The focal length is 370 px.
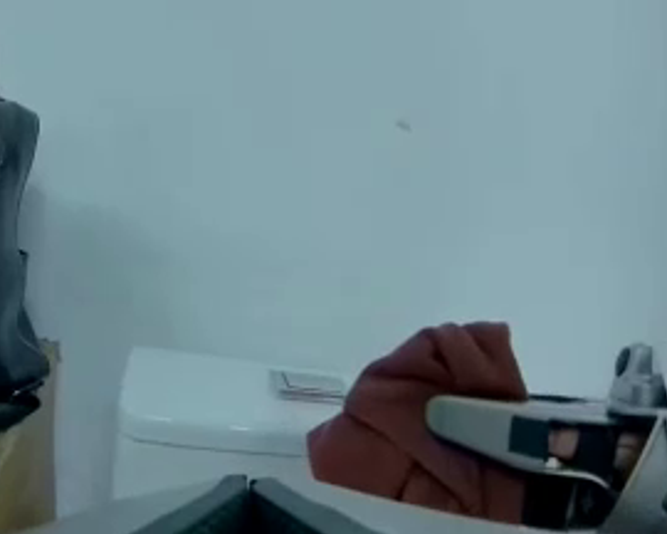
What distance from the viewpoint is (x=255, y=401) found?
0.33 meters

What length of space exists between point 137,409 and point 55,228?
26.5 cm

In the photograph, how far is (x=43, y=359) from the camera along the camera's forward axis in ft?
0.99

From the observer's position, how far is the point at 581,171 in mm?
694

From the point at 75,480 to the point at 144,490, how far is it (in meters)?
0.31

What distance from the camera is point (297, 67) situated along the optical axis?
0.45 metres

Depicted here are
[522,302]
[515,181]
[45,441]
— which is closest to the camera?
[45,441]

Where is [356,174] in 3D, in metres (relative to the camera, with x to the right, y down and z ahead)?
(0.033, -0.125, 0.506)

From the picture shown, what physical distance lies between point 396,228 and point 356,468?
0.39m

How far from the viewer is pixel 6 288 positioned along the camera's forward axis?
0.831 feet

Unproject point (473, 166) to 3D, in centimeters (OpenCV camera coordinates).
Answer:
(21.9, -15.6, 58.1)

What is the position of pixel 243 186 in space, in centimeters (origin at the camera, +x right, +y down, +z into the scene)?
(-10.9, -10.1, 45.0)

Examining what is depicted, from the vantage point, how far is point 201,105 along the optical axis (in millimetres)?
410

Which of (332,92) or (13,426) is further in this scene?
(332,92)

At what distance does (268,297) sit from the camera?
0.49m

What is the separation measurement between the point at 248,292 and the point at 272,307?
0.135 ft

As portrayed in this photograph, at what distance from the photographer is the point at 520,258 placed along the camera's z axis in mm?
665

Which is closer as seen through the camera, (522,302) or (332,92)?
(332,92)

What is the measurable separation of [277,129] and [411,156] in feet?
0.64

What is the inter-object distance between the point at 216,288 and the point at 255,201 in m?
0.12

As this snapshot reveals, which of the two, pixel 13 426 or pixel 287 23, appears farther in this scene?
pixel 287 23

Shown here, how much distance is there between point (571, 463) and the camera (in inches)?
6.44

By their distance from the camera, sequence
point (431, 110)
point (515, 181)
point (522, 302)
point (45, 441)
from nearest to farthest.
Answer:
point (45, 441) < point (431, 110) < point (515, 181) < point (522, 302)
